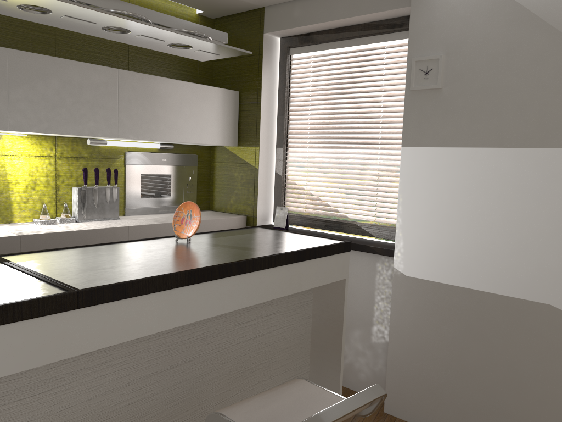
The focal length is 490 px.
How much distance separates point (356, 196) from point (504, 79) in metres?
1.27

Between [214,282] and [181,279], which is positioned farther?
[214,282]

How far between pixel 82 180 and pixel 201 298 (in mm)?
1908

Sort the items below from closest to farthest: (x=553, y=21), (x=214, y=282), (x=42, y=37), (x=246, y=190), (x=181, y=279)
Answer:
(x=181, y=279) < (x=214, y=282) < (x=553, y=21) < (x=42, y=37) < (x=246, y=190)

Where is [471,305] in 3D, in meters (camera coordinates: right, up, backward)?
(1.04, -0.52, -2.65)

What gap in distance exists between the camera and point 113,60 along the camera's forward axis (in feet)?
11.1

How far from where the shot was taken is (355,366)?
3291 millimetres

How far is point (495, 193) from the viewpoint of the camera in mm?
2540

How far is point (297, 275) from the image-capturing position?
2209 mm

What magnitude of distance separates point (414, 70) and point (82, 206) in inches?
87.3

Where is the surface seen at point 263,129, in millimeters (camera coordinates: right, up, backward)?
(-134, 632, -3777)

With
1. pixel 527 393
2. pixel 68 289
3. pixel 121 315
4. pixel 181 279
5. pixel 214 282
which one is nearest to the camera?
pixel 68 289

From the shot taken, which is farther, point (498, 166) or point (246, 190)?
point (246, 190)

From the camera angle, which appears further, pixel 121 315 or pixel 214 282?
pixel 214 282

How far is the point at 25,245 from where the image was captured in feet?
8.53

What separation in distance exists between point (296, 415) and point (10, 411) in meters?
0.88

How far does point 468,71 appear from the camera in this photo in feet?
8.51

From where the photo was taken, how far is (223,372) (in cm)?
220

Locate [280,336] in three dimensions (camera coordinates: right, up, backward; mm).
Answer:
(-4, -638, -2487)

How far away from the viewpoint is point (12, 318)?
1281 millimetres

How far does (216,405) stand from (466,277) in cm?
148

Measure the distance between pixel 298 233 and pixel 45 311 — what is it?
1.58m

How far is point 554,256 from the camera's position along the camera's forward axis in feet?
7.79
